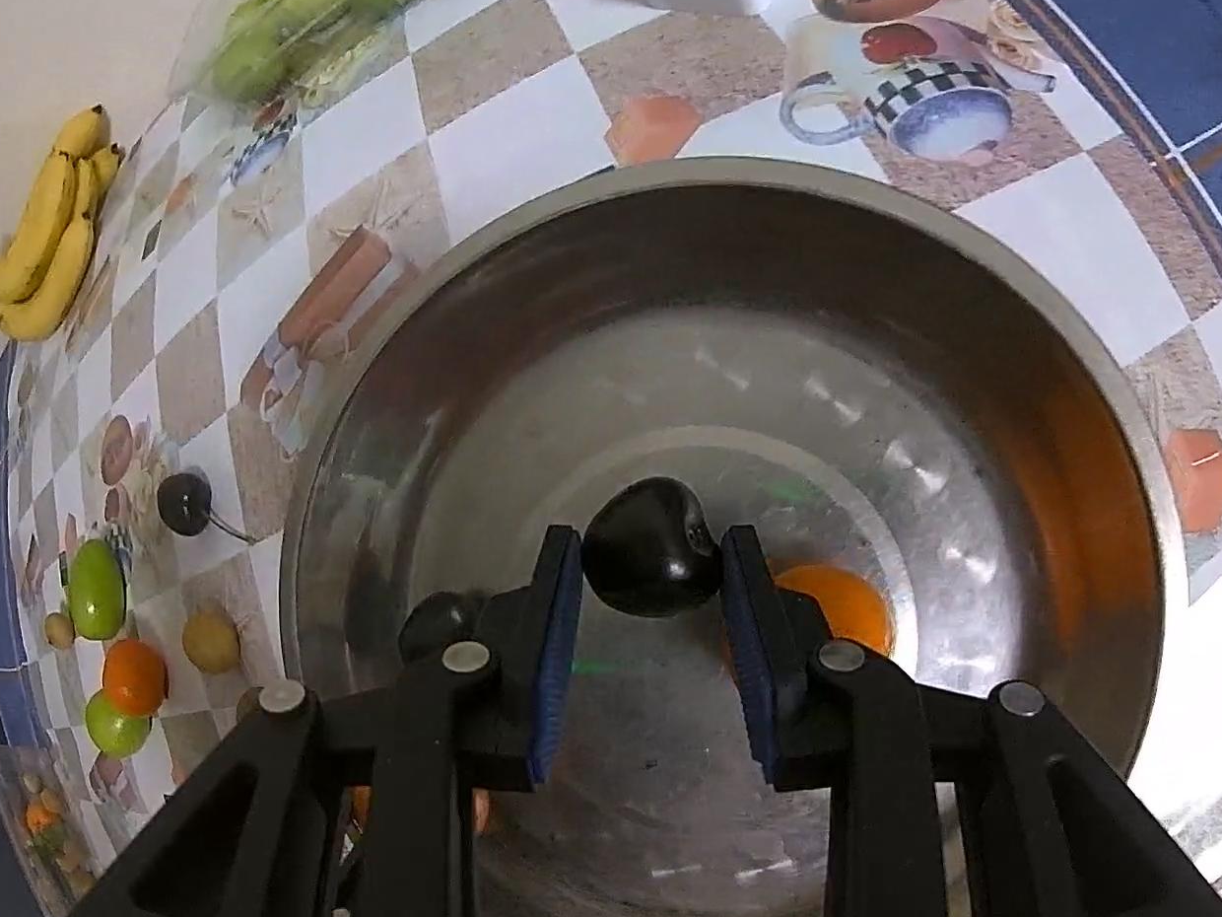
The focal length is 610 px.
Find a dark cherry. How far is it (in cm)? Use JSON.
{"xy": [646, 548], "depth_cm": 11.3}
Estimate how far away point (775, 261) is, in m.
0.148
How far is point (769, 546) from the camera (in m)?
0.149
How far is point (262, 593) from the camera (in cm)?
19.7
